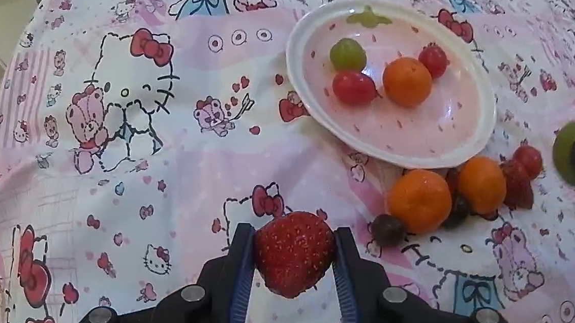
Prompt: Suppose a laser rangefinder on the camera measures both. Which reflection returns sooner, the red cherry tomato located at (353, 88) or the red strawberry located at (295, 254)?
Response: The red strawberry

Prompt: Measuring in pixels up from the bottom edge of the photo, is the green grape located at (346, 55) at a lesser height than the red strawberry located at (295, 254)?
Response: No

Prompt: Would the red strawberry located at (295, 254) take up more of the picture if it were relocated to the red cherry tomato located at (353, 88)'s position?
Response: No

